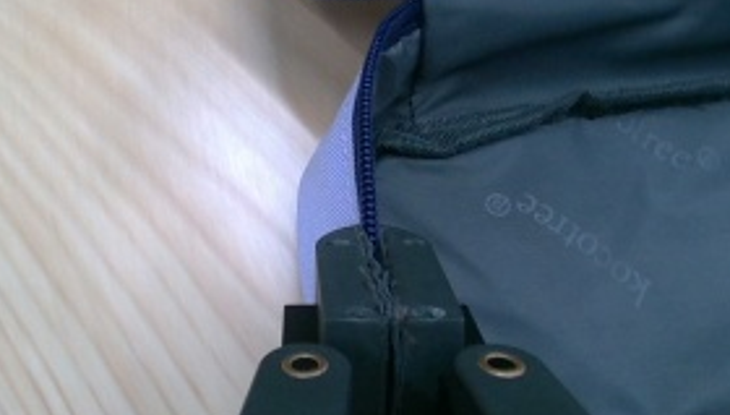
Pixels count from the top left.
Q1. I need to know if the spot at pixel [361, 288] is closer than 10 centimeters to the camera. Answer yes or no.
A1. yes

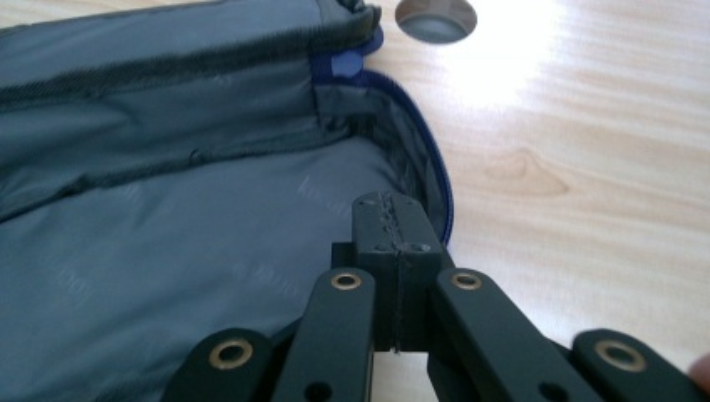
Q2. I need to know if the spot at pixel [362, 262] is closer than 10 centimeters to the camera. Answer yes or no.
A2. yes

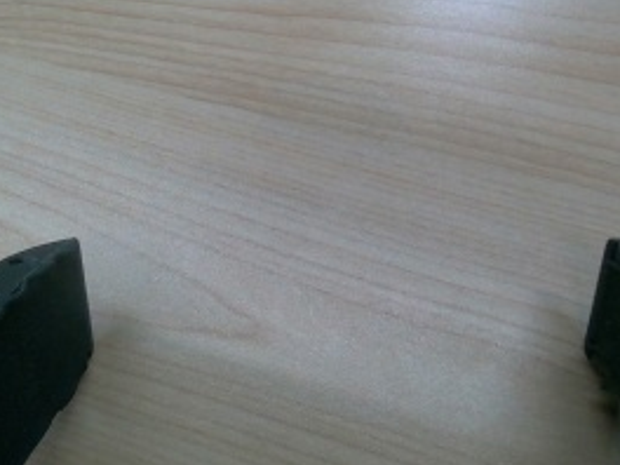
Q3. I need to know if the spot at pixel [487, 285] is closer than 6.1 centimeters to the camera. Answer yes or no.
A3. no

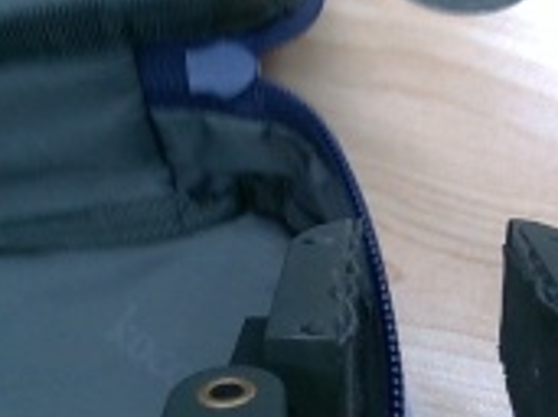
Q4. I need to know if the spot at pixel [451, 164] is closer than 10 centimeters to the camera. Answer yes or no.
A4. no

